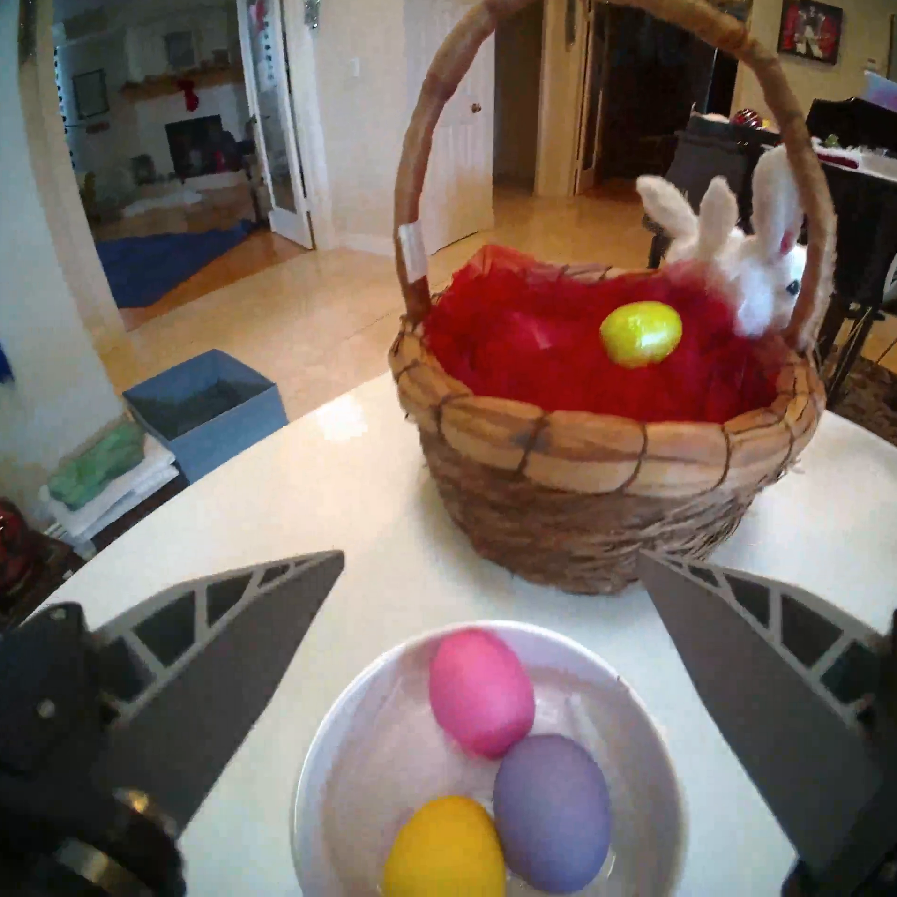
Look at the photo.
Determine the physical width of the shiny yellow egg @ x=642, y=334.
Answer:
around 0.043 meters
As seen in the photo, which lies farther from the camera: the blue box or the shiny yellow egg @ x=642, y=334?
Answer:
the blue box
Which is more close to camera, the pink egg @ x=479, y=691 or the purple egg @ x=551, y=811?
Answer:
the purple egg
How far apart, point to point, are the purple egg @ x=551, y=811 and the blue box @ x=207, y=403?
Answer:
around 1.594 meters
